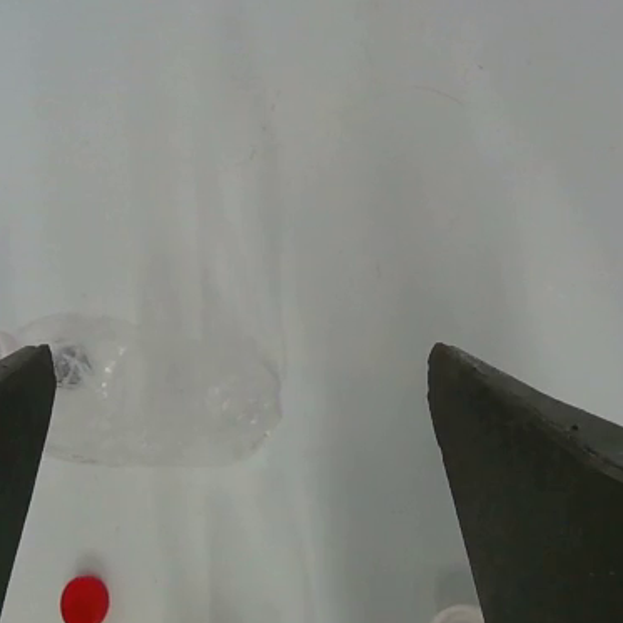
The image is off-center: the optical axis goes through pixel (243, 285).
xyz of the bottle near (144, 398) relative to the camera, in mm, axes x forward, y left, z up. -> (438, 66, -76)
